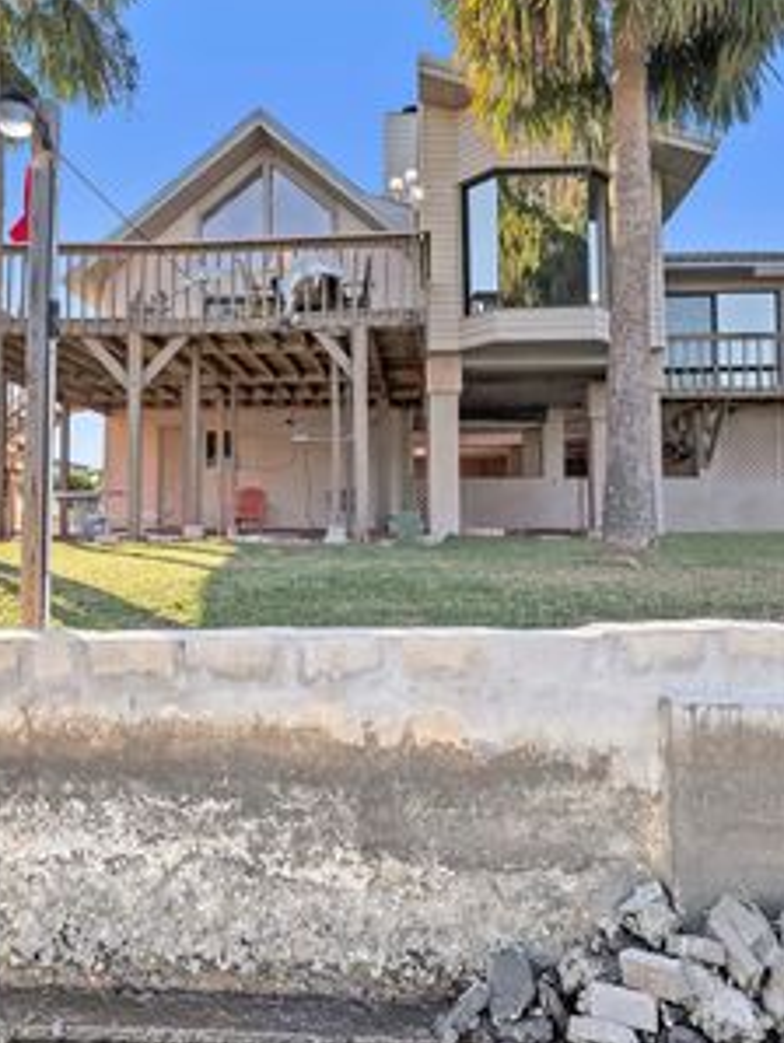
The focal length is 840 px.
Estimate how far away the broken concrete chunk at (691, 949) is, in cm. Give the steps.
Opposite edges: (666, 942), (725, 960)
Actual size ≈ 23.8 cm
Size in the image = sqrt((725 - 666)^2 + (960 - 942)^2) = 62 px
Distance from the camera = focal length * actual size / size in the image = 840 * 23.8 / 62 = 322.5 cm
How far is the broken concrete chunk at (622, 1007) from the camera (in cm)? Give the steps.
Opposite edges: (579, 994), (659, 1017)
Actual size ≈ 30.2 cm
Size in the image = sqrt((659 - 579)^2 + (1017 - 994)^2) = 83 px
Distance from the camera = focal length * actual size / size in the image = 840 * 30.2 / 83 = 305.6 cm
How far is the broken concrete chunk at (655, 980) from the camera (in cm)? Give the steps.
Opposite edges: (617, 962), (693, 988)
Actual size ≈ 29.8 cm
Size in the image = sqrt((693 - 617)^2 + (988 - 962)^2) = 80 px
Distance from the camera = focal length * actual size / size in the image = 840 * 29.8 / 80 = 312.9 cm
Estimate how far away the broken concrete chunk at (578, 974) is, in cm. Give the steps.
Opposite edges: (558, 985), (604, 957)
Actual size ≈ 20.9 cm
Size in the image = sqrt((604 - 558)^2 + (985 - 957)^2) = 54 px
Distance from the camera = focal length * actual size / size in the image = 840 * 20.9 / 54 = 325.1 cm
